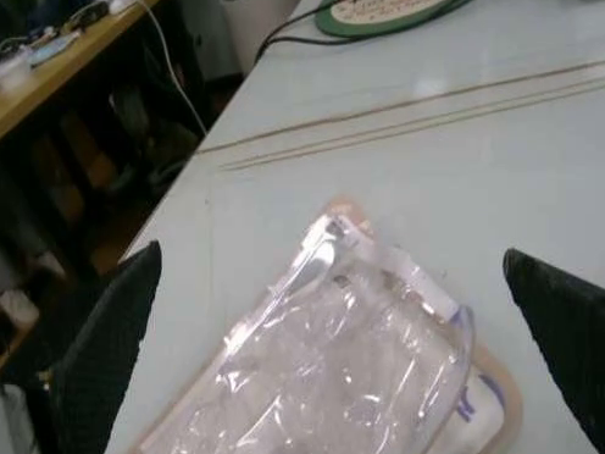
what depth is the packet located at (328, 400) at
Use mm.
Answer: Roughly 163 millimeters.
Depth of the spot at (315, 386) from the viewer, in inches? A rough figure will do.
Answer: That's 7 inches.
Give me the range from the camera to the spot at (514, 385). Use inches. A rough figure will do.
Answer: Roughly 6 inches.
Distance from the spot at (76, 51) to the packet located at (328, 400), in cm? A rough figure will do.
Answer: 117 centimeters or so.
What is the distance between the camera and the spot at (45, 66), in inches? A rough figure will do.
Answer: The depth is 42 inches.
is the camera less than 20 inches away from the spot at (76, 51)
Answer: No.
